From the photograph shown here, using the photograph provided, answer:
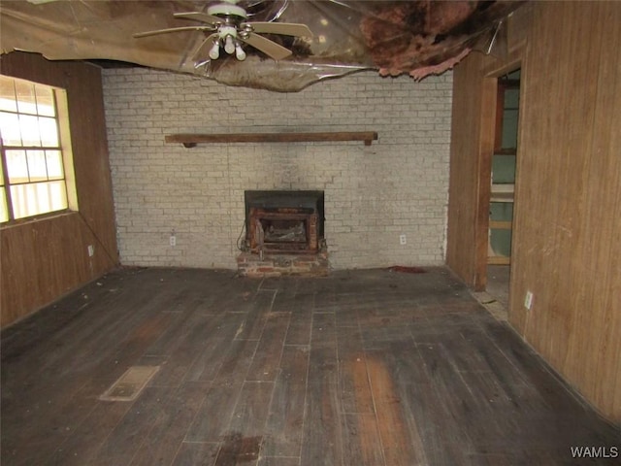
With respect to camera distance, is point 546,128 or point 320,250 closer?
point 546,128

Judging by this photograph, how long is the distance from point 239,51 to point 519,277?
8.72ft

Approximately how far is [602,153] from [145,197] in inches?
189

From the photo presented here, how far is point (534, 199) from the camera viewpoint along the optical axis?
290 cm

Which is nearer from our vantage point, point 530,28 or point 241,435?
point 241,435

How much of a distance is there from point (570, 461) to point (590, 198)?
4.57ft

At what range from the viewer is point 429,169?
4.94 metres

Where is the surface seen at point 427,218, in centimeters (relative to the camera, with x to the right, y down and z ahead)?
(149, -18, 502)

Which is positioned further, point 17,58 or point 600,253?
point 17,58

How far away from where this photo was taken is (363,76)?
4.78m

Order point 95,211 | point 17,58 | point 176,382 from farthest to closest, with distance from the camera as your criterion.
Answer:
point 95,211 > point 17,58 > point 176,382

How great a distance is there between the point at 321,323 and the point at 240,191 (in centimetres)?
230

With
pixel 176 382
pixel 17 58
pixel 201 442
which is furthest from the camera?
pixel 17 58

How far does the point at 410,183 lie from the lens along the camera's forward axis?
16.3 feet

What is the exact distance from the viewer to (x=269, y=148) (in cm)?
496

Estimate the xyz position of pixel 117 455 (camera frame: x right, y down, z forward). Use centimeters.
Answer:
(-96, 111, 197)

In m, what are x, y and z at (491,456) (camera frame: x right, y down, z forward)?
(0.88, 1.09, 1.92)

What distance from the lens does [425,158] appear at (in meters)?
4.93

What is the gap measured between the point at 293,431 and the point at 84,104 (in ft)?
14.5

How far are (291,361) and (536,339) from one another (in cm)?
179

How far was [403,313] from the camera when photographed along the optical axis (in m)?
3.64

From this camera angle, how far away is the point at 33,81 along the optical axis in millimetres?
3768

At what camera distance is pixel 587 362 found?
7.56ft
